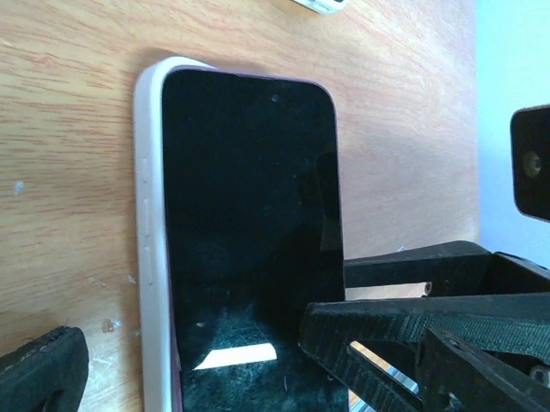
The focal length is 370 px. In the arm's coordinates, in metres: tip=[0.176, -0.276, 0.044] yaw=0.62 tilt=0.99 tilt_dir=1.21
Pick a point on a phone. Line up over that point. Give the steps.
Phone: at (240, 241)
Where the gripper would land: (186, 332)
Gap right in the image ≈ 0.017 m
Gap up in the image ≈ 0.027 m
Image right, in the arm's axes = (cos(yaw), sin(yaw)) = (cos(0.62), sin(0.62)) = (0.814, 0.581)
Image up, in the arm's axes = (-sin(yaw), cos(yaw)) = (-0.581, 0.814)
Move = gap right × image right + gap up × image up = 0.017 × (0.814, 0.581) + 0.027 × (-0.581, 0.814) = (-0.002, 0.032) m
New position = tip + move = (0.176, -0.276) + (-0.002, 0.032) = (0.174, -0.244) m
Distance to move = √((-0.002)² + 0.032²) = 0.032 m
Already lined up (within 0.02 m)? 0.032 ≥ 0.02, so no
